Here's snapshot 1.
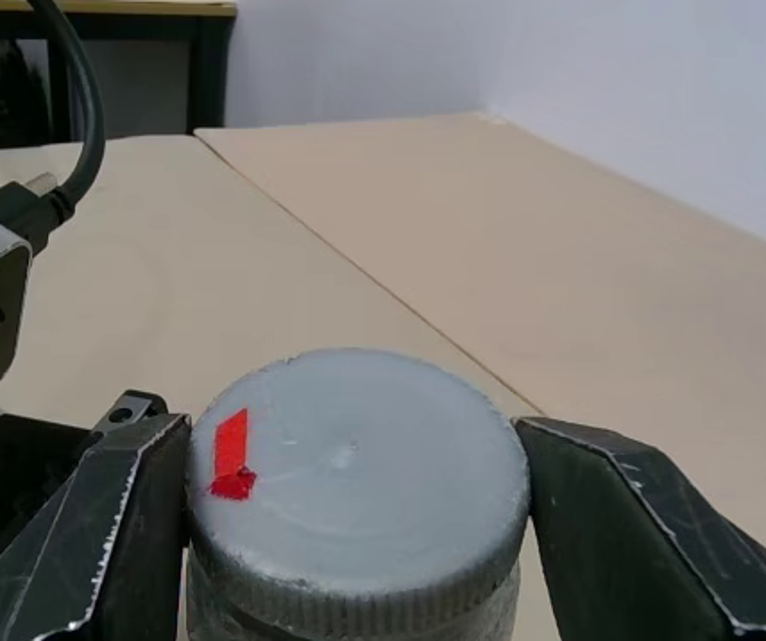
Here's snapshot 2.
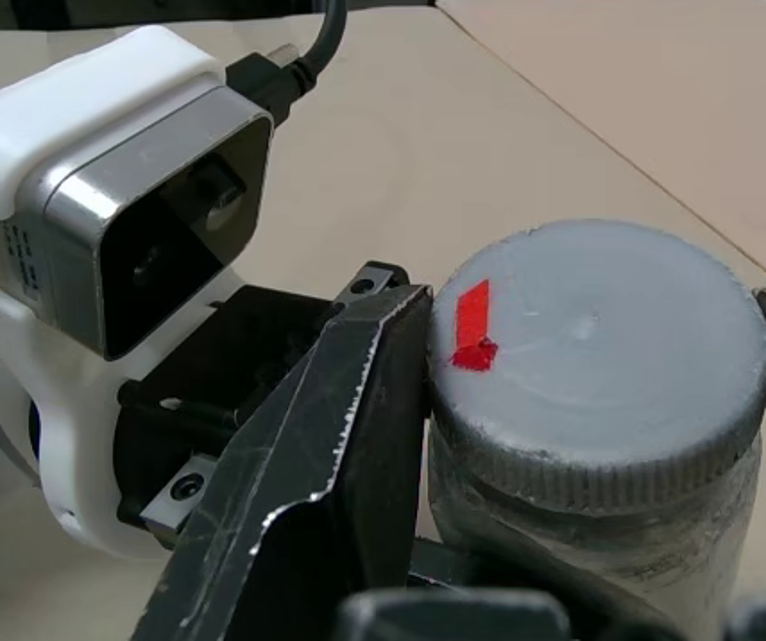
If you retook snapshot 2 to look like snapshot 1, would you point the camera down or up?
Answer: up
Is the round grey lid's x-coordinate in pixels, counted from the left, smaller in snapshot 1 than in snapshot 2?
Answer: yes
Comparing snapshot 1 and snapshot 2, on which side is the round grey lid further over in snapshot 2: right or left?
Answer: right
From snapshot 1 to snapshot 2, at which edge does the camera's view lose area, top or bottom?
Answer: top
